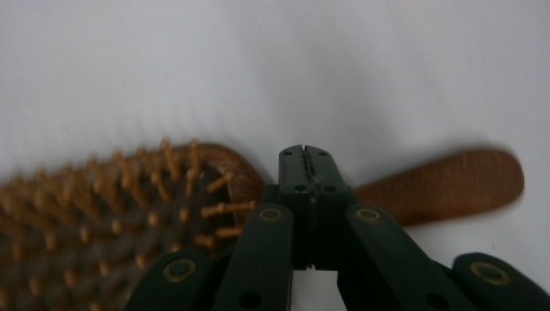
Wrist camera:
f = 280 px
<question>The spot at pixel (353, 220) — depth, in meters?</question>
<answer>~0.068 meters</answer>
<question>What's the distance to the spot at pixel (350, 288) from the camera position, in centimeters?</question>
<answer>~7.0 centimeters</answer>
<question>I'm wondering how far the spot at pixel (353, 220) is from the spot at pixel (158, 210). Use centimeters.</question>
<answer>~6.4 centimeters</answer>
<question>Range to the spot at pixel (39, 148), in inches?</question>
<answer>~4.3 inches</answer>
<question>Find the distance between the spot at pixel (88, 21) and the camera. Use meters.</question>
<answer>~0.116 meters</answer>
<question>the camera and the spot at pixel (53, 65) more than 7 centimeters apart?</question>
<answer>yes</answer>
